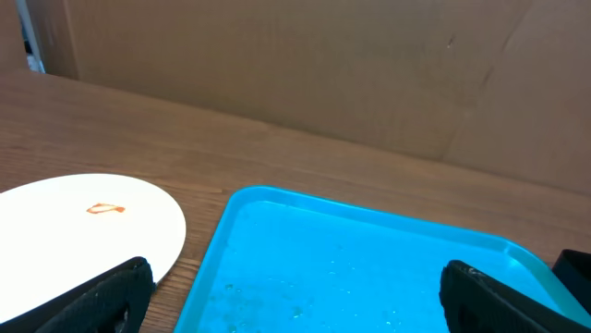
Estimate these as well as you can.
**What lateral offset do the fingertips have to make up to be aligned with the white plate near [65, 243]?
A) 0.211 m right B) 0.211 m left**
B

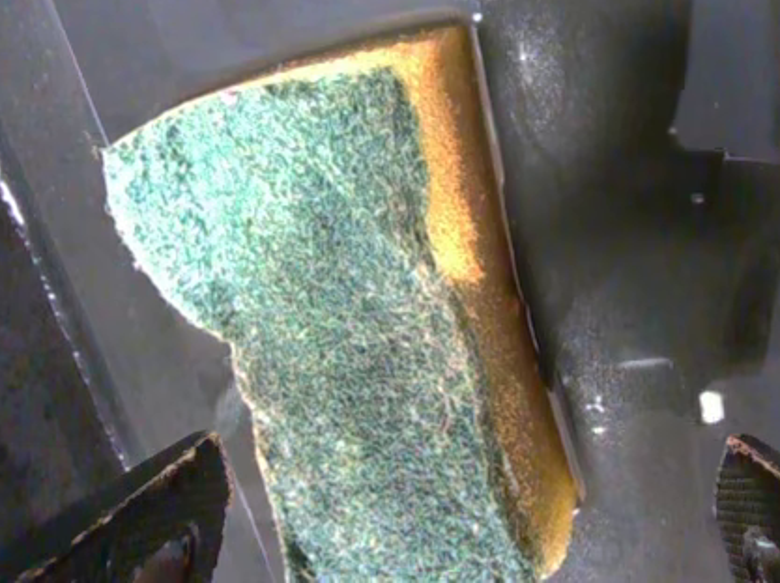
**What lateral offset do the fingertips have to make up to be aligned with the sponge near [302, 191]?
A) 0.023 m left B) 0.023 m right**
A

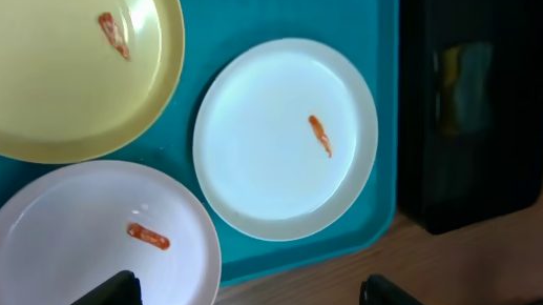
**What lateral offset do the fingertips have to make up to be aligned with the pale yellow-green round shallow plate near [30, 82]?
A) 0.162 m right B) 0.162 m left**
B

